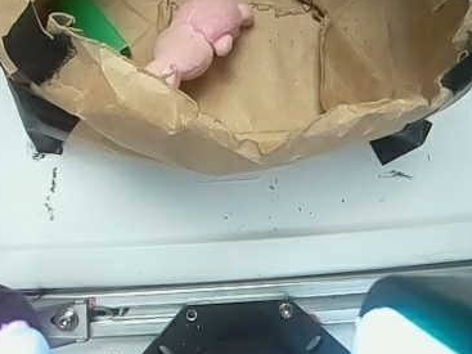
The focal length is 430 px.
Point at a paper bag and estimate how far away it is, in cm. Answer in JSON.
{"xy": [328, 74], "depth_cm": 28.6}
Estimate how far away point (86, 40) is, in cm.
17.2
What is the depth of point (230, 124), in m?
0.29
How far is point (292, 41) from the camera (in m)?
0.29
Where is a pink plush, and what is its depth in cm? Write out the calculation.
Location: (205, 26)
Opposite edges: (172, 17), (220, 56)
Size in the image = √((220 − 172)² + (56 − 17)²) = 62 px
Real size ≈ 3.9 cm
Depth = focal length × real size / size in the image = 430 × 3.9 / 62 = 27.0 cm
